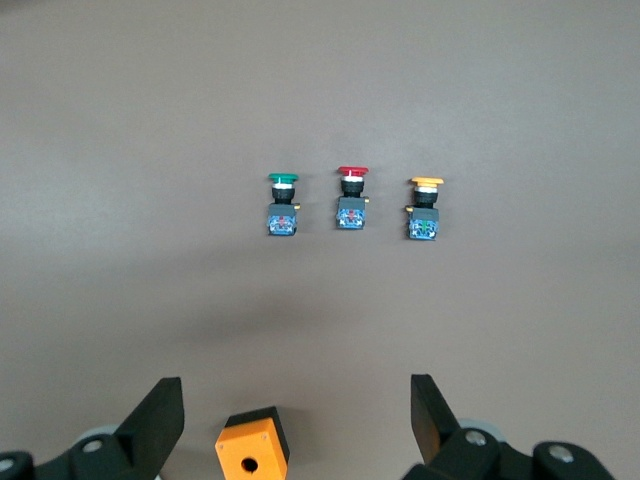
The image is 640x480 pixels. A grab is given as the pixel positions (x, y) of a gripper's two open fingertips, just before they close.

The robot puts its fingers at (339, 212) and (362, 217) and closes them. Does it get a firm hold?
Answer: No

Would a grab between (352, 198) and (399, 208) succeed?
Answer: No

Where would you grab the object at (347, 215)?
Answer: [[331, 197], [375, 199]]

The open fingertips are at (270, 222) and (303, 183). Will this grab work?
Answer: No

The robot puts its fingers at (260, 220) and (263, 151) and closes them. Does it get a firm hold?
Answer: No

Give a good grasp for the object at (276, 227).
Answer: [[264, 203], [308, 204]]

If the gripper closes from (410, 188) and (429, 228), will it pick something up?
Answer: No

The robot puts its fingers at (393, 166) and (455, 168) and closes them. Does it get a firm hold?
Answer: No

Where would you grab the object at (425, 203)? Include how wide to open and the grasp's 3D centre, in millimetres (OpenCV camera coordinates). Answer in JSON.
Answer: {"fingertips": [[397, 207], [442, 210]], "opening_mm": 57, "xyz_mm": [125, -42, 494]}

